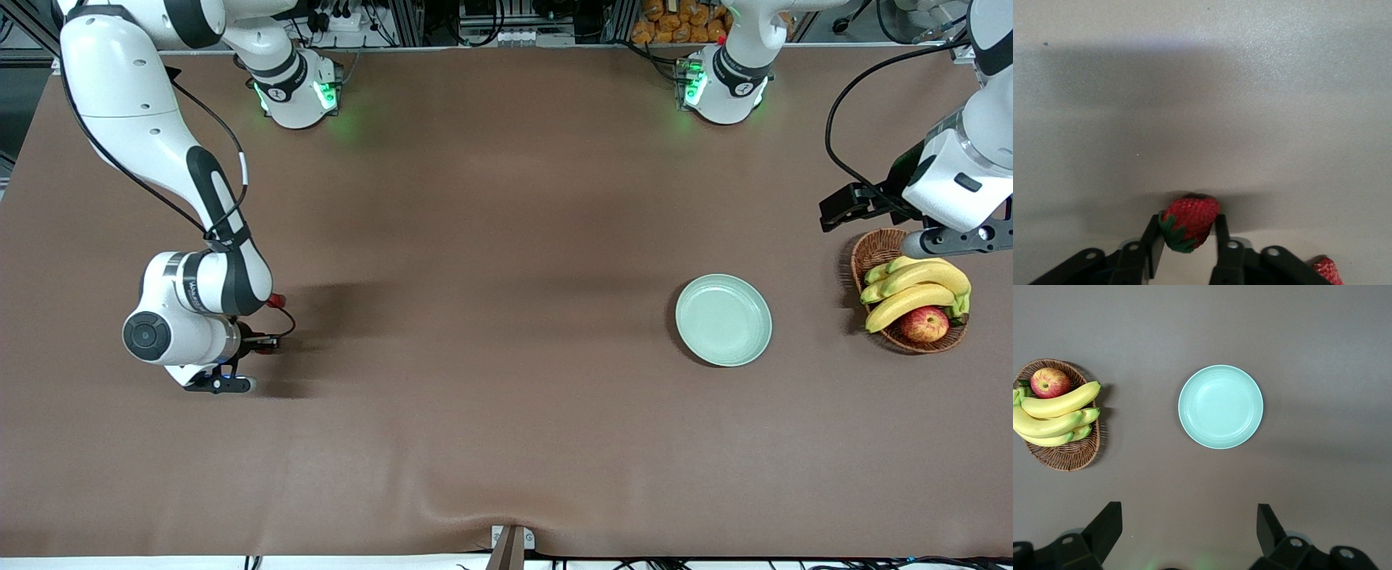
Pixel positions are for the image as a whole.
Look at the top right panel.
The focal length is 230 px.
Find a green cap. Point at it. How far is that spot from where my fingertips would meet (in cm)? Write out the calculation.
Where the fingertips would meet: pixel (1188, 227), depth: about 16.4 cm
Green cap: pixel (1176, 238), depth: about 13.6 cm
Ahead = object depth - fingertip depth = 13.6 - 16.4 = -2.8 cm
Right of the fingertips: about -0.6 cm
Down from the fingertips: about -0.3 cm
Distance = sqrt(ahead^2 + right^2 + down^2) = sqrt((-2.8)^2 + (-0.6)^2 + (-0.3)^2) = 2.9 cm
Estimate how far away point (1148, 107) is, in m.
0.132
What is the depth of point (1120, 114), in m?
0.133
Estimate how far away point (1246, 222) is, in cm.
16.0
